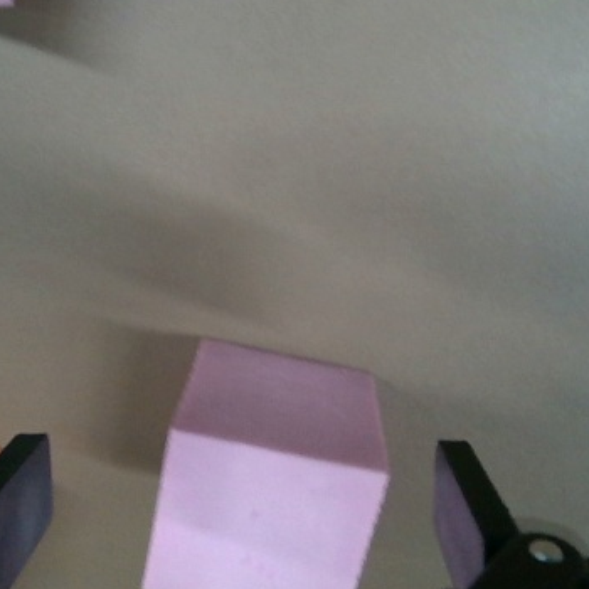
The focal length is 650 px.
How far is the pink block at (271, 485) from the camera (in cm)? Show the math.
Real size ≈ 6.2 cm
Endpoints: (164, 464), (379, 507)
Size in the image = sqrt((379 - 164)^2 + (507 - 464)^2) = 219 px
Distance from the camera = focal length * real size / size in the image = 650 * 6.2 / 219 = 18.4 cm
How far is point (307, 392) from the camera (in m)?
0.217
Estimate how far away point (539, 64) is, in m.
0.208
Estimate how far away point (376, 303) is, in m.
0.232
